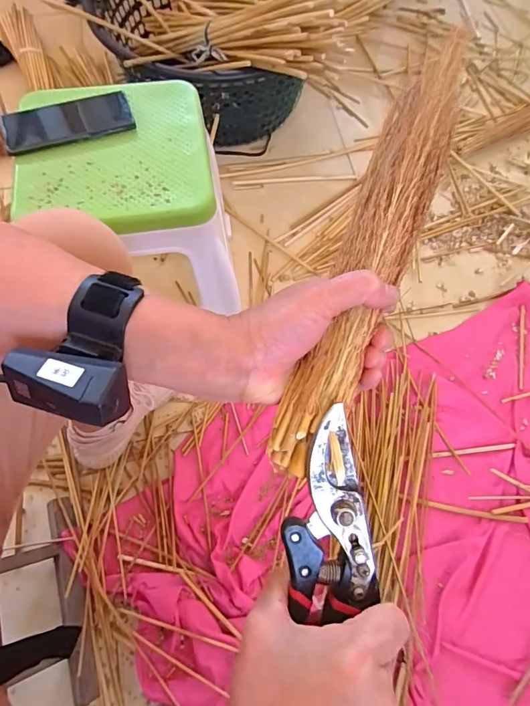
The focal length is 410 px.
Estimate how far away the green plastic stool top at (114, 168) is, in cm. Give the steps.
Endpoints: (15, 158), (210, 158)
True size ≈ 25.4 cm
Size in pixels = 210 - 15 = 195 px
Depth = focal length · true size / size in pixels = 410 · 25.4 / 195 = 53.4 cm
